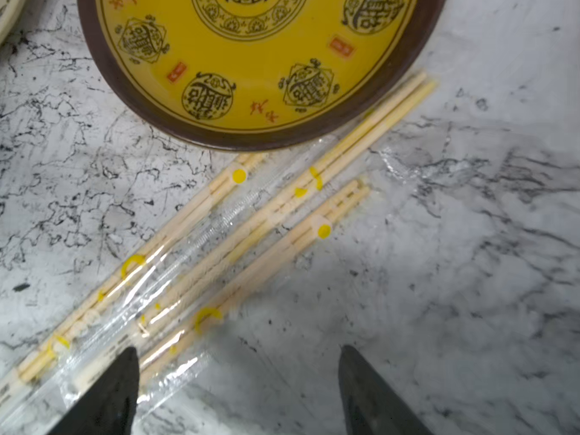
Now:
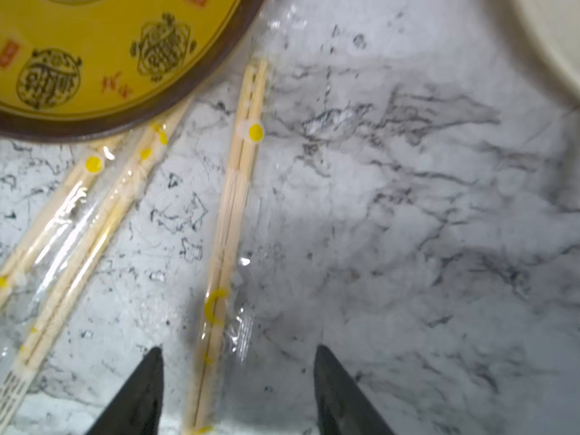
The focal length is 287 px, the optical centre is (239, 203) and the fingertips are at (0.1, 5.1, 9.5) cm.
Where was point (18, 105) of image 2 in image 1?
[181, 112]
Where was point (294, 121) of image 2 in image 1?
[413, 164]
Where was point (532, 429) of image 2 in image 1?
out of view
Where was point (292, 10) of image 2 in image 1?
[422, 70]
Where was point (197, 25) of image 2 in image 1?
[340, 72]
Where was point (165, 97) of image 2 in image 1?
[307, 127]
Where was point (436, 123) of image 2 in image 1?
[549, 186]
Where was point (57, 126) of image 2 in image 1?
[210, 134]
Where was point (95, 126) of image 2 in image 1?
[240, 140]
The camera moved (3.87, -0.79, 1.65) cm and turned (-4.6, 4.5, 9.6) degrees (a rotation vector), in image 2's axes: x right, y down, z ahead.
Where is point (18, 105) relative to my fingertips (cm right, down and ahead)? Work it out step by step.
Same point in image 1: (181, 112)
Lens distortion: small
With the camera's turn undone = (181, 112) rotated by (4.6, -4.5, -9.6) degrees = (138, 97)
Shift in x = 138 − 18 = 120 px
Pixels from centre = 138 − 239 = -101 px
Depth = (focal length × move right − pixels from centre × move ahead) ÷ shift = (287 × 3.87 − (-101) × 1.65) ÷ 120 = (1110.69 − (-166.65)) ÷ 120 = 1277.34 ÷ 120 = 10.6 cm
Right of the camera ≈ -8.2 cm
Down from the camera ≈ -3.4 cm
From the fingertips = (right, down, depth) − fingertips = (-8.2, -3.4, 10.6) − (0.1, 5.1, 9.5) = (-8.3, -8.5, 1.1) cm
If I closed now, would that point be between the fingertips? no
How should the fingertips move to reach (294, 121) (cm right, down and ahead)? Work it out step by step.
Same point in image 1: (413, 164)
Lens distortion: small
With the camera's turn undone = (413, 164) rotated by (4.6, -4.5, -9.6) degrees = (376, 116)
Shift in x = 376 − 294 = 82 px
Pixels from centre = 376 − 239 = 137 px
Depth = (focal length × move right − pixels from centre × move ahead) ÷ shift = (287 × 3.87 − 137 × 1.65) ÷ 82 = (1110.69 − 226.05) ÷ 82 = 884.64 ÷ 82 = 10.8 cm
Right of the camera ≈ 2.1 cm
Down from the camera ≈ -2.9 cm
From the fingertips = (right, down, depth) − fingertips = (2.1, -2.9, 10.8) − (0.1, 5.1, 9.5) = (2.0, -8.0, 1.3) cm
If I closed now, would that point be between the fingertips? no
